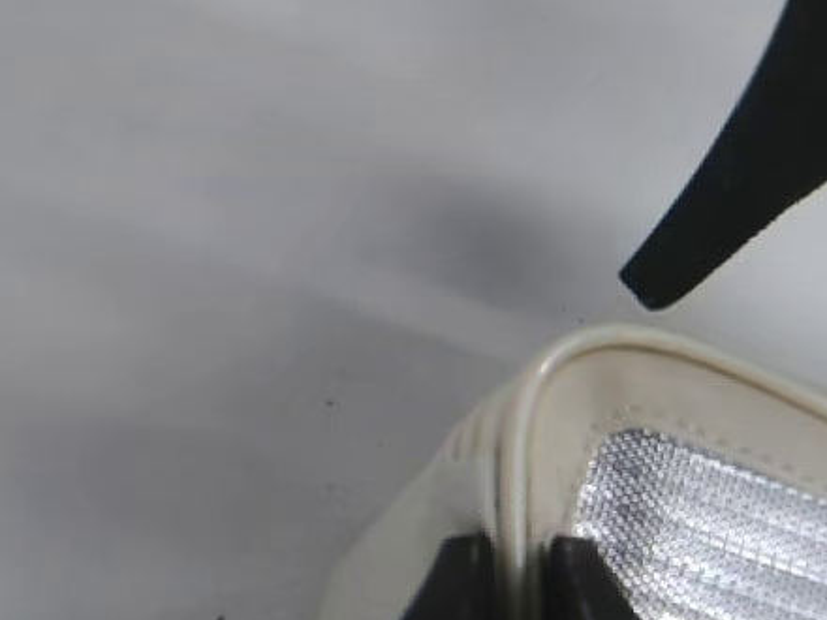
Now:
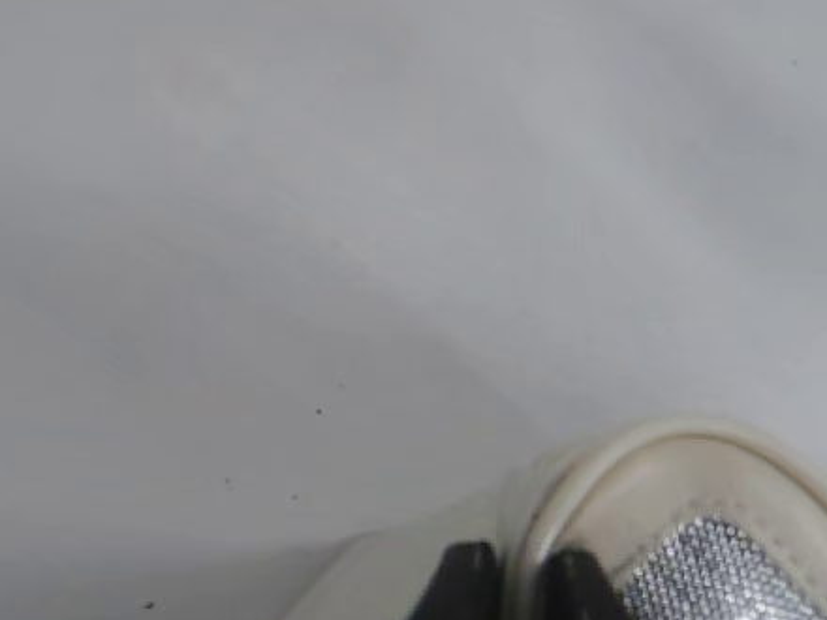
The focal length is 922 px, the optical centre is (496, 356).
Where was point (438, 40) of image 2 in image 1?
[345, 37]
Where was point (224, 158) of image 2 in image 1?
[177, 201]
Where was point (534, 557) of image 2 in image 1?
moved
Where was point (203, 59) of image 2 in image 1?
[132, 116]
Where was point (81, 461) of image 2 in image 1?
[126, 511]
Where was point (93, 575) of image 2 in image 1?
[166, 611]
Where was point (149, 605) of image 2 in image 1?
[220, 619]
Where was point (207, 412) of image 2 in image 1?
[228, 436]
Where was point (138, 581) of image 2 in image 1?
[209, 605]
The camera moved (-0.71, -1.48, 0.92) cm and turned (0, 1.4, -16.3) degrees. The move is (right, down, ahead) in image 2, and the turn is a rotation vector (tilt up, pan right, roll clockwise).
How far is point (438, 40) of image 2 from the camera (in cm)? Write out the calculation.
In image 1: (345, 37)
Lens distortion: small
Corrected for the turn = (345, 37) rotated by (0, -1.4, 16.3) degrees = (418, 3)
Shift in y = 3 − 40 = -37 px
Pixels from centre = 3 − 356 = -353 px
Depth = (focal length × move down − pixels from centre × move ahead) ÷ shift = (922 × (-1.48) − (-353) × 0.92) ÷ (-37) = (-1364.56 − (-324.76)) ÷ (-37) = -1039.8 ÷ (-37) = 28.1 cm
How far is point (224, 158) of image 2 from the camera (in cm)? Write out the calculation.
In image 1: (177, 201)
Lens distortion: small
Corrected for the turn = (177, 201) rotated by (0, -1.4, 16.3) degrees = (209, 113)
Shift in y = 113 − 158 = -45 px
Pixels from centre = 113 − 356 = -243 px
Depth = (focal length × move down − pixels from centre × move ahead) ÷ shift = (922 × (-1.48) − (-243) × 0.92) ÷ (-45) = (-1364.56 − (-223.56)) ÷ (-45) = -1141 ÷ (-45) = 25.4 cm
